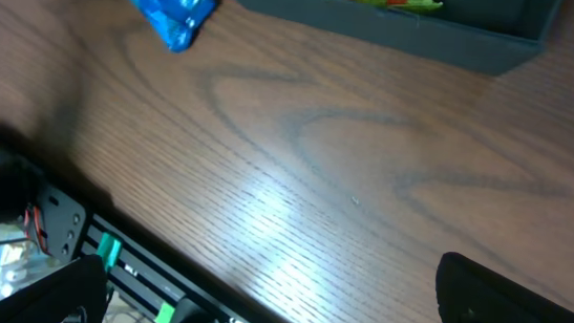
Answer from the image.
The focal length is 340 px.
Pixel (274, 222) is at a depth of 30.3 cm.
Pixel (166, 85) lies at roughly 32.5 cm from the camera.
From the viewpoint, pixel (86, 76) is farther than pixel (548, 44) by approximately 11.1 cm.
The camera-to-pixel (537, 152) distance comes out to 24.5 cm.
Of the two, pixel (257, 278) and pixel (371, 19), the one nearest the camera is pixel (371, 19).
